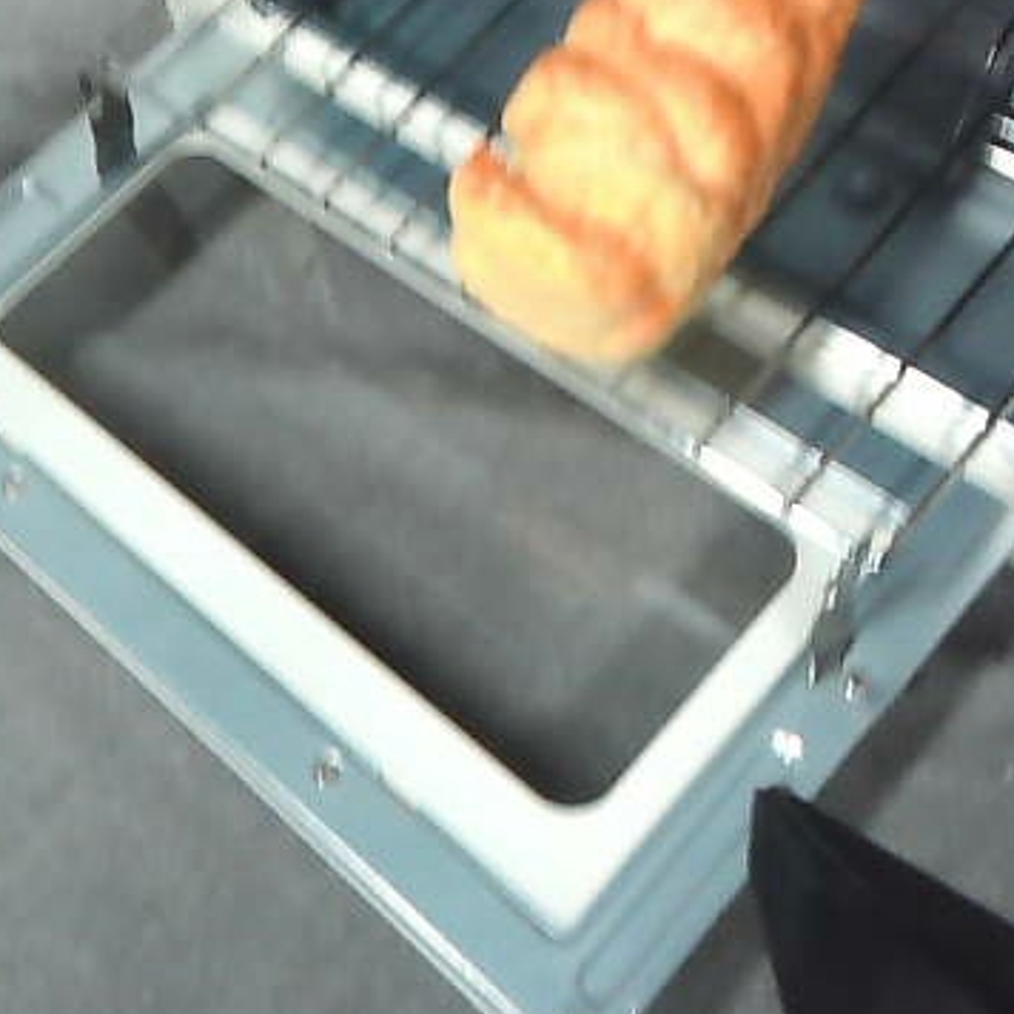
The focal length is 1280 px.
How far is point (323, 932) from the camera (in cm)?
32.4
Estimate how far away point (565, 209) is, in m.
0.261
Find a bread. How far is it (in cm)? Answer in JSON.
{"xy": [656, 129], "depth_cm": 25.9}
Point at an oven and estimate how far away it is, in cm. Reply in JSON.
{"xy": [505, 608], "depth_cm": 35.4}
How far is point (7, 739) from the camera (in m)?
0.364
